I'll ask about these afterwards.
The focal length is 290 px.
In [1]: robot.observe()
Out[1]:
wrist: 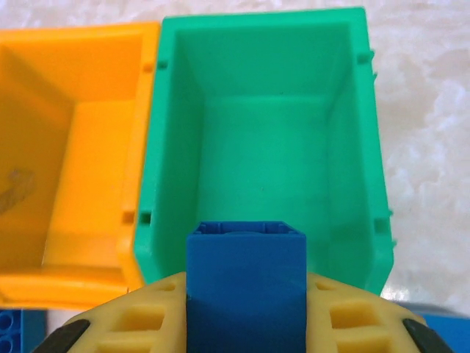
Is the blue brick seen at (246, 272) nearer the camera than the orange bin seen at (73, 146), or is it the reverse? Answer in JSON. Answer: {"estimate": "blue brick"}
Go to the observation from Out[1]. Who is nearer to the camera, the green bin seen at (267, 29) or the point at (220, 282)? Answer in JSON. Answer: {"estimate": "point at (220, 282)"}
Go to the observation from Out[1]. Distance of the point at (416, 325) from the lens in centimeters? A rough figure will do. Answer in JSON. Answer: {"estimate_cm": 6}
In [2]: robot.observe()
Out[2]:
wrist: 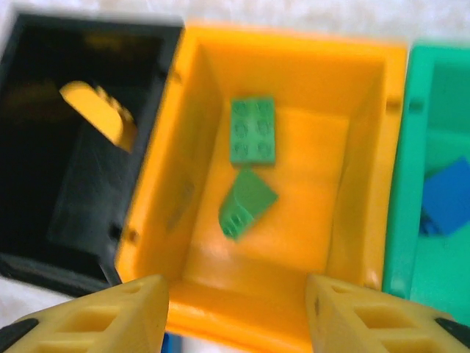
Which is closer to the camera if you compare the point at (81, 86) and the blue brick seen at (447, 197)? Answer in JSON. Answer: {"estimate": "blue brick seen at (447, 197)"}
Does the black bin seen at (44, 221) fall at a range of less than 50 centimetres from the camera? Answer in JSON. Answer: {"estimate": true}
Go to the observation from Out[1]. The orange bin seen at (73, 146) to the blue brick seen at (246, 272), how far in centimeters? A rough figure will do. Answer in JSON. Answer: {"estimate_cm": 23}
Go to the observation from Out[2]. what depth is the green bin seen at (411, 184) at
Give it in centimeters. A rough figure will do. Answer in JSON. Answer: {"estimate_cm": 13}
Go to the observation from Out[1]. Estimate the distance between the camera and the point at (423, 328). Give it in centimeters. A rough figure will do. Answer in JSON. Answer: {"estimate_cm": 6}
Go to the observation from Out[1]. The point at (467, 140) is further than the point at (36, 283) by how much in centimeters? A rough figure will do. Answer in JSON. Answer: {"estimate_cm": 3}
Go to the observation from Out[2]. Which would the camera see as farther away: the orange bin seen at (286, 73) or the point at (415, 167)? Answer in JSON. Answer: {"estimate": "orange bin seen at (286, 73)"}
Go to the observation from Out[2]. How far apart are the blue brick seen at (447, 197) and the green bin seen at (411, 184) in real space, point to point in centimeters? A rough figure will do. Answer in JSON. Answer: {"estimate_cm": 6}
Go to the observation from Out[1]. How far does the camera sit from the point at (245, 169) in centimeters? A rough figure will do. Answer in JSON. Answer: {"estimate_cm": 22}
